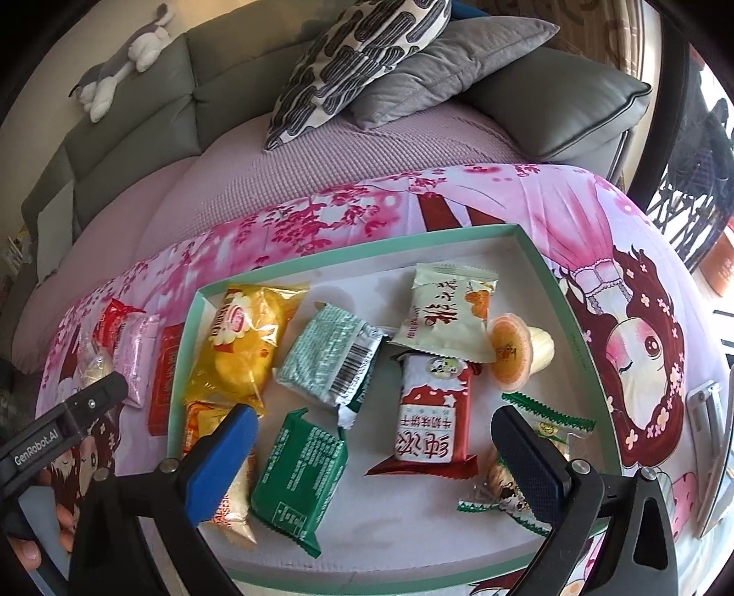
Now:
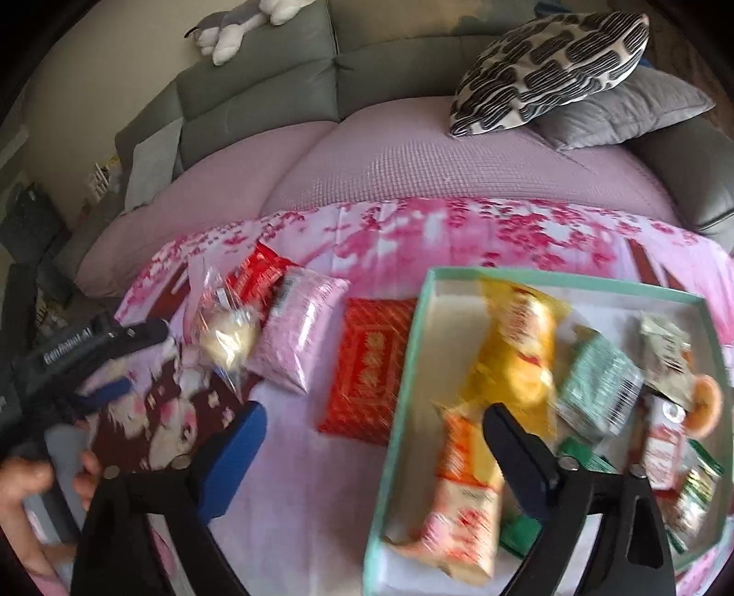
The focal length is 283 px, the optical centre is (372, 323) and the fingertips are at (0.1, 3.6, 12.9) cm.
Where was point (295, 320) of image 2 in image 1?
[126, 354]
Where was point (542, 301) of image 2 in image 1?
[252, 294]
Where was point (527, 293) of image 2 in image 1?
[237, 291]
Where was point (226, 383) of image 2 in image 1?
[105, 414]
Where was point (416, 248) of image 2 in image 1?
[209, 272]
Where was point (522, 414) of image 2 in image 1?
[244, 396]
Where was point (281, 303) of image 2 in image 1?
[118, 344]
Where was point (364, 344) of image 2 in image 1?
[168, 362]
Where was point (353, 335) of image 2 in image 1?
[162, 356]
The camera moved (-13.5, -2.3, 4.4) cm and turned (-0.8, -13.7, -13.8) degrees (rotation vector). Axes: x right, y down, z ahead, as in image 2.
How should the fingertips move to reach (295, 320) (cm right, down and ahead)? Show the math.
In image 1: (126, 354)
Lens distortion: too large to triangulate
Depth by eye ≈ 21.3 cm
Right of the camera = (x − centre x) × depth / focal length = (295 − 372) × 21.3 / 283 = -5.8 cm
Down from the camera = (y − centre y) × depth / focal length = (320 − 323) × 21.3 / 283 = -0.2 cm
From the fingertips = (right, down, depth) − fingertips = (-5.8, -0.2, 21.3) − (0.1, 3.6, 12.9) = (-5.9, -3.8, 8.4) cm
Between the fingers? no
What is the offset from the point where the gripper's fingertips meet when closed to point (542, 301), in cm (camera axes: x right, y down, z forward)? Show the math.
In image 1: (252, 294)
Lens distortion: too large to triangulate
Depth by eye ≈ 14.9 cm
Right of the camera ≈ 10.4 cm
Down from the camera ≈ -1.3 cm
From the fingertips = (right, down, depth) − fingertips = (10.4, -1.3, 14.9) − (0.1, 3.6, 12.9) = (10.3, -4.9, 2.0) cm
Between the fingers? no
